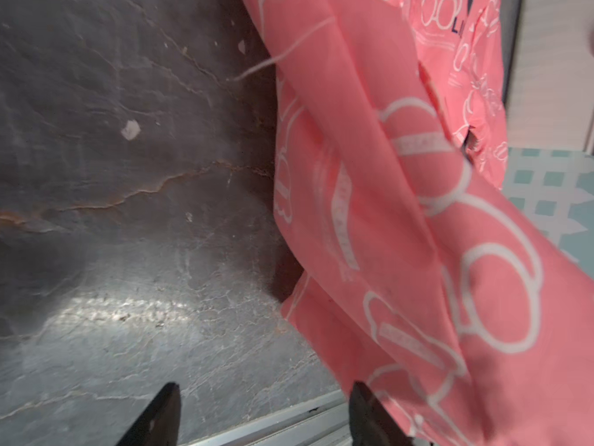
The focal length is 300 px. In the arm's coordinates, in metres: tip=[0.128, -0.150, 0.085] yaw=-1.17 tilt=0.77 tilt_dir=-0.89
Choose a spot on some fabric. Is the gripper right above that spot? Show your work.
Fabric: pixel (406, 213)
Going straight down, the gripper lands at: (157, 307)
Error right in the picture ≈ 0.044 m
Error up in the picture ≈ 0.054 m
Picture right, in the arm's axes = (cos(yaw), sin(yaw)) = (cos(-1.17), sin(-1.17)) = (0.390, -0.921)
Picture up, in the arm's axes = (-sin(yaw), cos(yaw)) = (0.921, 0.390)
Move = error right × picture right + error up × picture up = 0.044 × (0.390, -0.921) + 0.054 × (0.921, 0.390) = (0.067, -0.019) m
Goal = tip + move = (0.128, -0.150) + (0.067, -0.019) = (0.195, -0.169) m
Distance to move = √(0.067² + (-0.019)²) = 0.070 m
Lined up (within 0.02 m)? 0.070 ≥ 0.02, so no
